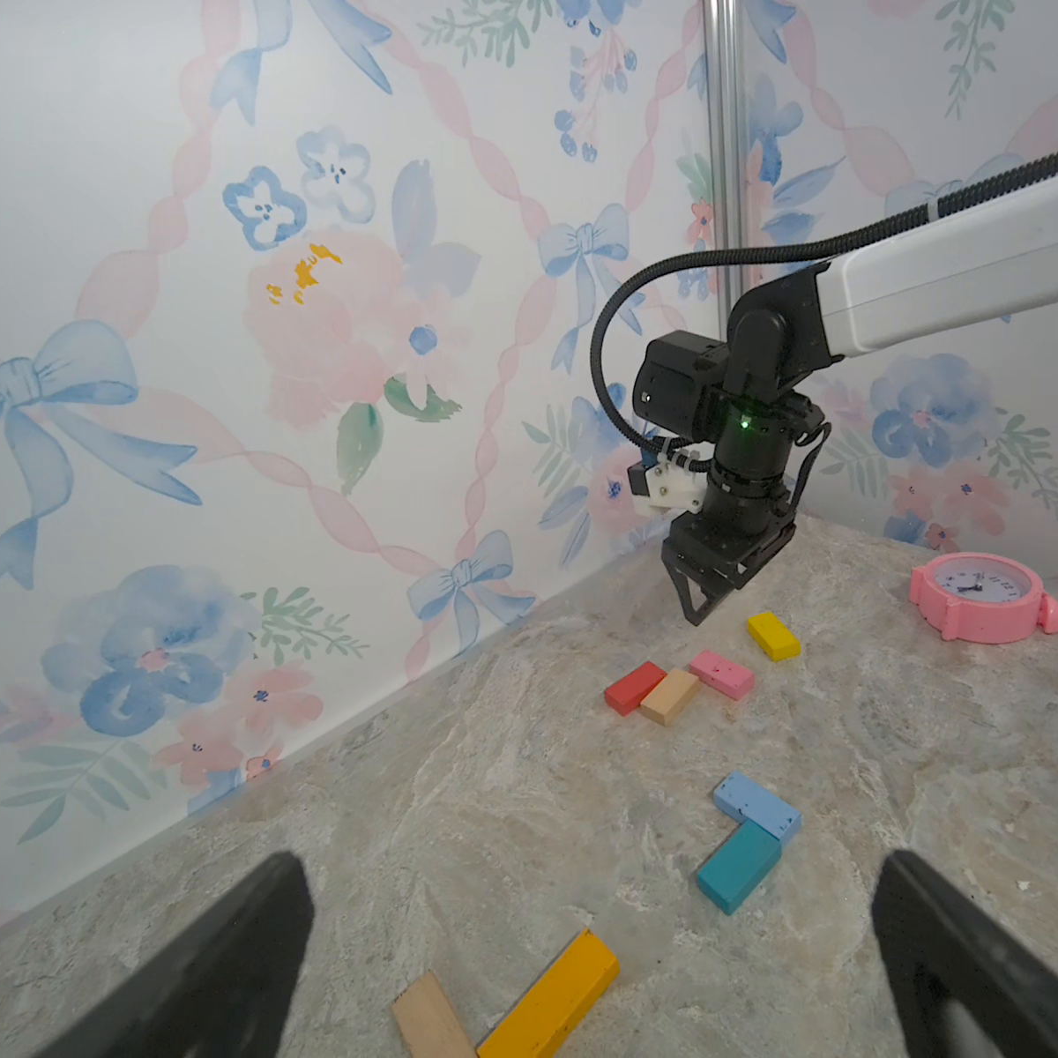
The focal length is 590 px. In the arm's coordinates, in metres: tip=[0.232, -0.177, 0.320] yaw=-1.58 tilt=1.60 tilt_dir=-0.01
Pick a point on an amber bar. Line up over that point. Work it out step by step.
Amber bar: pixel (555, 998)
Spot straight below the gripper: below the image
Offset right in the image ≈ -0.072 m
Offset up in the image ≈ 0.147 m
Image right, in the arm's axes = (cos(yaw), sin(yaw)) = (cos(-1.58), sin(-1.58)) = (-0.009, -1.000)
Image up, in the arm's axes = (-sin(yaw), cos(yaw)) = (1.000, -0.009)
Move = offset right · image right + offset up · image up = -0.072 · (-0.009, -1.000) + 0.147 · (1.000, -0.009) = (0.148, 0.071) m
Target = tip + move = (0.232, -0.177) + (0.148, 0.071) = (0.380, -0.106) m
Distance to move = √(0.148² + 0.071²) = 0.164 m
Lined up before moving (within 0.02 m)? 0.164 ≥ 0.02, so no
